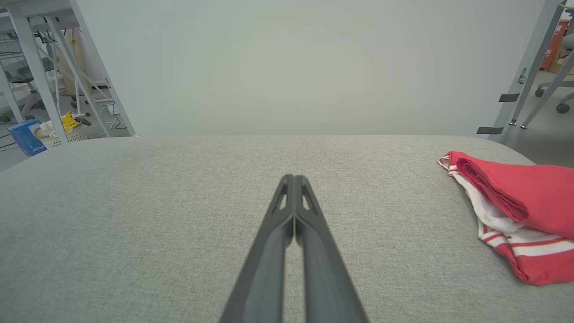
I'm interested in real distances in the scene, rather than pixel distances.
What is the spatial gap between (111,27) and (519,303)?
99.3 cm

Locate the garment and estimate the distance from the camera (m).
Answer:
[516, 210], 0.202 m

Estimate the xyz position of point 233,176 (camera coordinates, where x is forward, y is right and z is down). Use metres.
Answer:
(0.339, -0.080, 0.025)

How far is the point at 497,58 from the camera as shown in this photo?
1.639 feet

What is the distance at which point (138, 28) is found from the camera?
0.616 metres

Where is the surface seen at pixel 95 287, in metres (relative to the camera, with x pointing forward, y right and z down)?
(0.209, -0.188, 0.126)

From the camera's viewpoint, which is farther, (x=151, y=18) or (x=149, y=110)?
(x=149, y=110)

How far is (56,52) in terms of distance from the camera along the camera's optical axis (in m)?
2.067

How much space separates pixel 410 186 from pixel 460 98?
0.439 metres

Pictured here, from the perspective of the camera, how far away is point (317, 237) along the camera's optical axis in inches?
2.77

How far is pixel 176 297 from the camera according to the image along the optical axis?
19.8cm

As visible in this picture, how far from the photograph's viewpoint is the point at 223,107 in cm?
70.5

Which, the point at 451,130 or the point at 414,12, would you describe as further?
the point at 451,130

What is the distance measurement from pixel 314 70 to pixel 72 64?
1.470m

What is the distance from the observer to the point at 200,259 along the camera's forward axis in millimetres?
226

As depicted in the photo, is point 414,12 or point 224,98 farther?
point 224,98

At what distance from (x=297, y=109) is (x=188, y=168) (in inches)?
15.32

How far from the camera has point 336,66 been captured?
576 mm
